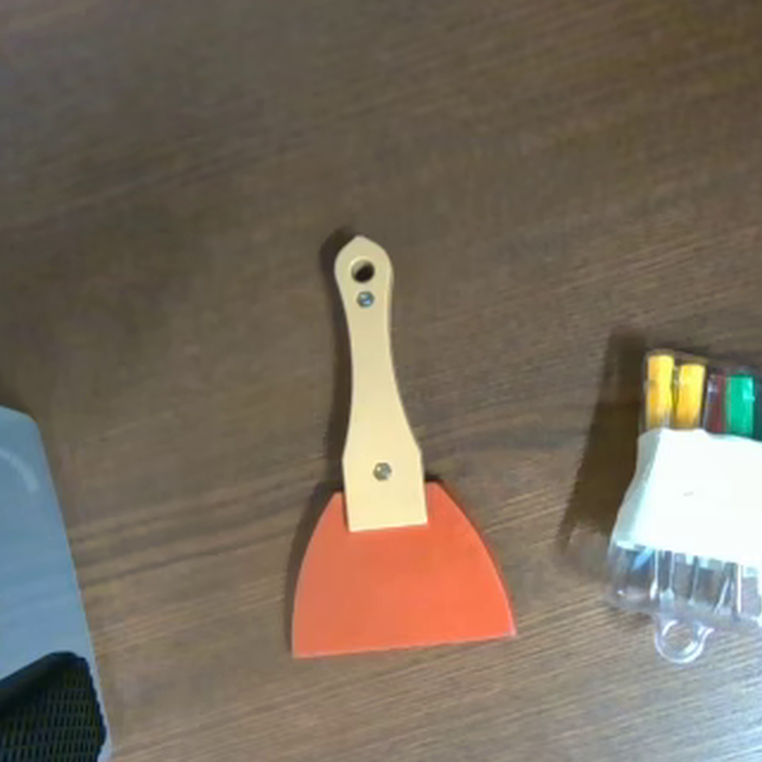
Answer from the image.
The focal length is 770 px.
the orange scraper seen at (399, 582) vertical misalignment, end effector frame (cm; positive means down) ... 13.7
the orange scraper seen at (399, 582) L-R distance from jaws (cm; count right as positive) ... -2.7
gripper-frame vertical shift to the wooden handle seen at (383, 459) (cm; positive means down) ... 8.7
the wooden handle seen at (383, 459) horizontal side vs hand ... left
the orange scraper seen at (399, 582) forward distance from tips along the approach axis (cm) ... 20.3
